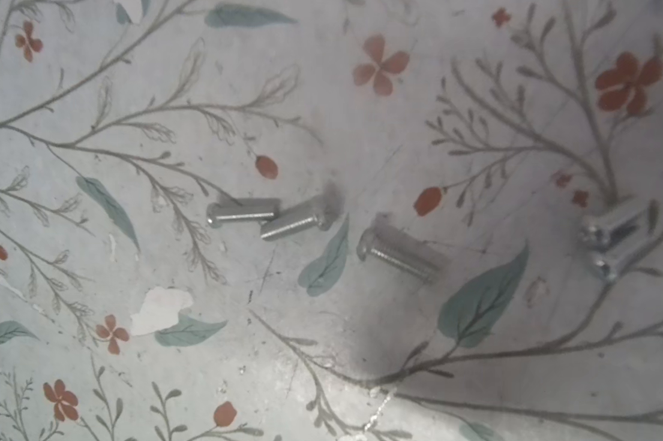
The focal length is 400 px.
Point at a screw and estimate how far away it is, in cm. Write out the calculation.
Pixel: (239, 210)
Edge pixels: (207, 215), (279, 206)
Size in the image = sqrt((279 - 207)^2 + (215 - 206)^2) = 73 px
Actual size ≈ 2.5 cm
Depth = focal length * actual size / size in the image = 400 * 2.5 / 73 = 13.7 cm
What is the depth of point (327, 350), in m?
0.135
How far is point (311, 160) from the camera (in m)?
0.124
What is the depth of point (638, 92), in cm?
9.5
